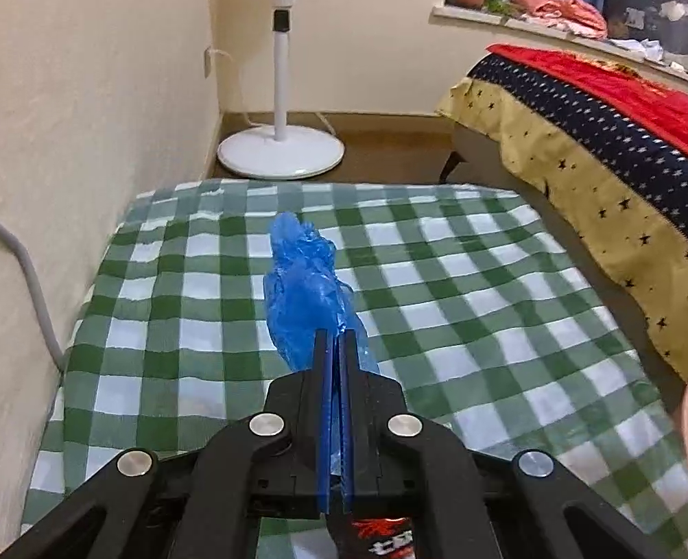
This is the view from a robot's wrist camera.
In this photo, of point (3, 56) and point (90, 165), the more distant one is point (90, 165).
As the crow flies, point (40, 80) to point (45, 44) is 2.9 cm.
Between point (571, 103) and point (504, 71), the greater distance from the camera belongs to point (504, 71).
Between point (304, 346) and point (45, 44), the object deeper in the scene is point (45, 44).
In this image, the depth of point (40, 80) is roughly 21.9 cm.
